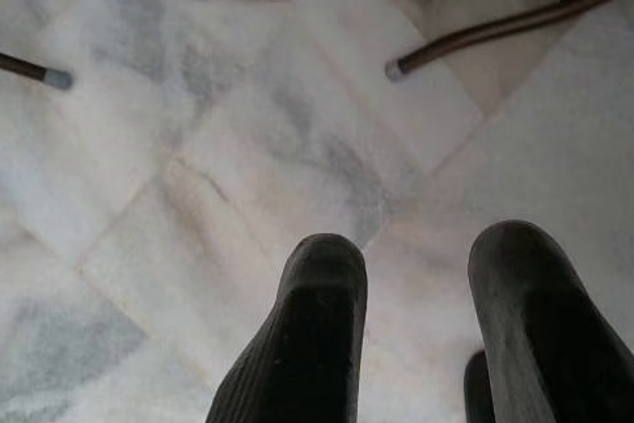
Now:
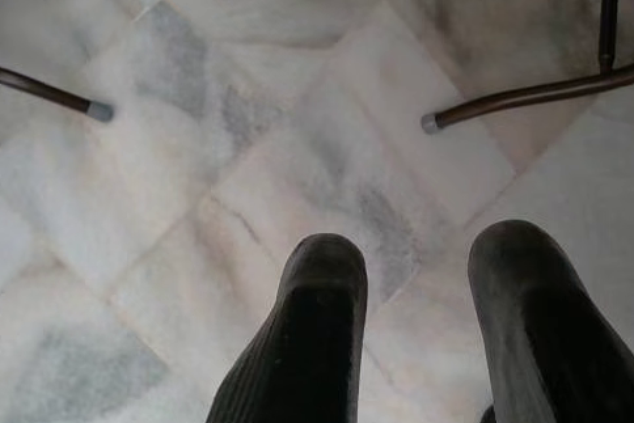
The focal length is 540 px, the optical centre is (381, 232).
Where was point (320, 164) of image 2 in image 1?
[285, 119]
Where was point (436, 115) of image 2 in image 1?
[400, 61]
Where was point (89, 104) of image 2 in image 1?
[45, 71]
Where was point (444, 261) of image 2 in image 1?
[415, 209]
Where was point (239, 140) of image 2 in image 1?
[201, 100]
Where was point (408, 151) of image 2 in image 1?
[373, 100]
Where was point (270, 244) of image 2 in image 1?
[239, 202]
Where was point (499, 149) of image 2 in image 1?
[466, 93]
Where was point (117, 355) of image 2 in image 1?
[93, 324]
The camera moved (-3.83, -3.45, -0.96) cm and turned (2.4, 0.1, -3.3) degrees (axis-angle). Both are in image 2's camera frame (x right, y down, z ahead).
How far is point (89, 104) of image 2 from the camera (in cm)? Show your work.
Same point in image 1: (45, 71)
Lens distortion: small
Without the rotation = (45, 71) rotated by (-2.4, -0.1, 3.3) degrees = (57, 76)
Parallax in x = 57 − 89 = -32 px
Pixels from centre = 57 − 381 = -324 px
Depth = (focal length × move right − pixels from centre × move ahead) / parallax = (540 × (-3.83) − (-324) × (-0.96)) / (-32) = (-2068.2 − 311.04) / (-32) = -2379.24 / (-32) = 74.4 cm
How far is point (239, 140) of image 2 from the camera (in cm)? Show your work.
Same point in image 1: (201, 100)
Lens distortion: small
Without the rotation = (201, 100) rotated by (-2.4, -0.1, 3.3) degrees = (209, 114)
Parallax in x = 209 − 239 = -30 px
Pixels from centre = 209 − 381 = -172 px
Depth = (focal length × move right − pixels from centre × move ahead) / parallax = (540 × (-3.83) − (-172) × (-0.96)) / (-30) = (-2068.2 − 165.12) / (-30) = -2233.32 / (-30) = 74.4 cm
